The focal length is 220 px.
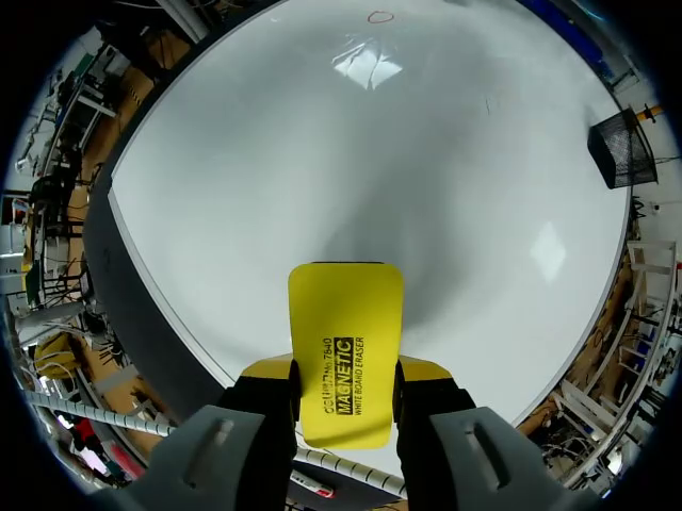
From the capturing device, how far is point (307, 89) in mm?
143

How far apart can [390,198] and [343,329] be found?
95mm

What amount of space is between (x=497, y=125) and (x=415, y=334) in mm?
188

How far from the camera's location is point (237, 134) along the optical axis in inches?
5.86

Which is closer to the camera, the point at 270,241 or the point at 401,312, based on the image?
the point at 401,312

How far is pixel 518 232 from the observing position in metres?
0.138

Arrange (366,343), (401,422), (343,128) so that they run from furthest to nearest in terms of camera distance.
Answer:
(343,128), (366,343), (401,422)

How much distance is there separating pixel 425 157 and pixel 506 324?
14.5 centimetres

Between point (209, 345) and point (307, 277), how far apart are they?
0.143 meters

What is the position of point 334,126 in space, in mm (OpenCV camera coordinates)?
(-9, -99, 144)

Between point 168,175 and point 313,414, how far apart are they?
0.231 meters

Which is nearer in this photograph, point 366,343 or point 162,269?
point 366,343

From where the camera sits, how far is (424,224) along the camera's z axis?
0.470 ft

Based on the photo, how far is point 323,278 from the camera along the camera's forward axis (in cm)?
8.8

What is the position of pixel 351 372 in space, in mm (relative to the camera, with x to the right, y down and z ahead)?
(2, 47, 87)

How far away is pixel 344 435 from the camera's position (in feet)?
0.286

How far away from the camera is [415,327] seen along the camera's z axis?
147mm

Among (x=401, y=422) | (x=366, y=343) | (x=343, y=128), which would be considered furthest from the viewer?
(x=343, y=128)

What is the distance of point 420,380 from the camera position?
7.6 cm

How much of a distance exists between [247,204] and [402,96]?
0.147 metres

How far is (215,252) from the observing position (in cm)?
15.4

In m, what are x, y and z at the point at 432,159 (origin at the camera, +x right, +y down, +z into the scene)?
(0.061, -0.073, 0.140)
